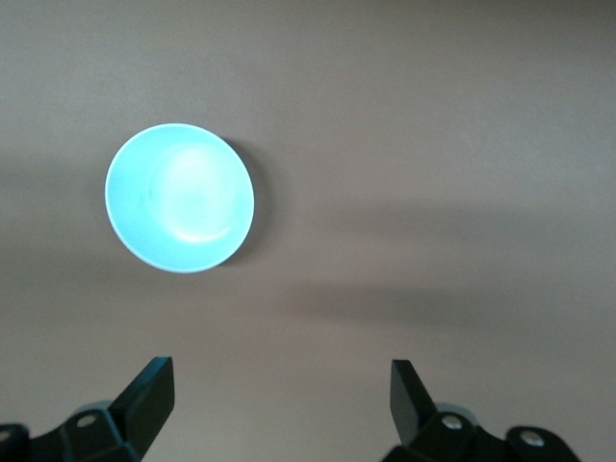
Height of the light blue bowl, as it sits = 1.6 inches
